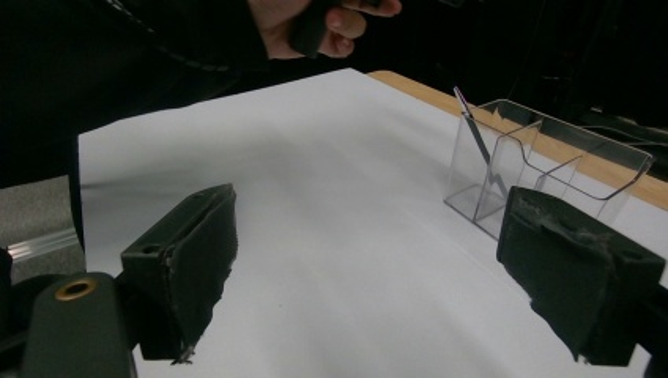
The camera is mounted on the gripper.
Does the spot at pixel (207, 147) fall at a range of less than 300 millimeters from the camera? No
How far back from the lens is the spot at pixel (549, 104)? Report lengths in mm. Maybe 1522 millimeters.
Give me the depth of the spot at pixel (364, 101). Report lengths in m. That's 0.568 meters.
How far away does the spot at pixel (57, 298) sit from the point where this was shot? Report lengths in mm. That's 59 millimeters.
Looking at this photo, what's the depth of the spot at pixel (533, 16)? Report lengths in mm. 1222 millimeters from the camera.
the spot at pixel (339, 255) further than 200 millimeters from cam Yes
